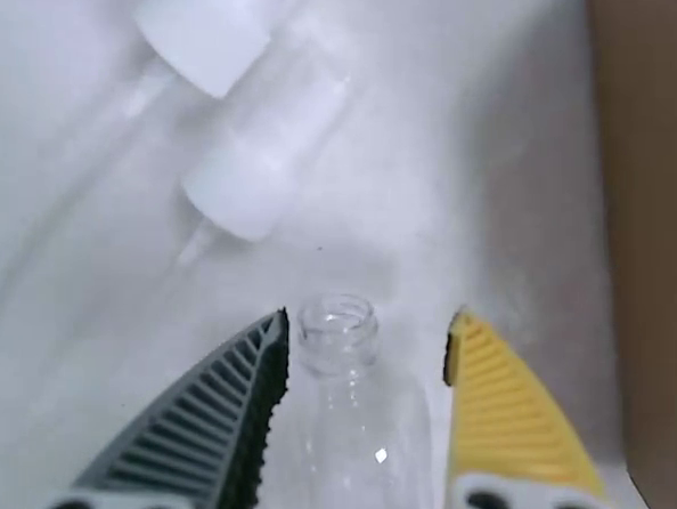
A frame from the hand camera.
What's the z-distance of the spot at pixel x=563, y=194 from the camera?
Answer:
13.5 cm.
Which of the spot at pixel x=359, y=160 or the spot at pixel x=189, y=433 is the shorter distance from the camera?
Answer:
The spot at pixel x=189, y=433.
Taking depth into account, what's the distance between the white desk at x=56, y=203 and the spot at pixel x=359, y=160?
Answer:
8.2 cm.
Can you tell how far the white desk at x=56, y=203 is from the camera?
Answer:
13.7 cm.
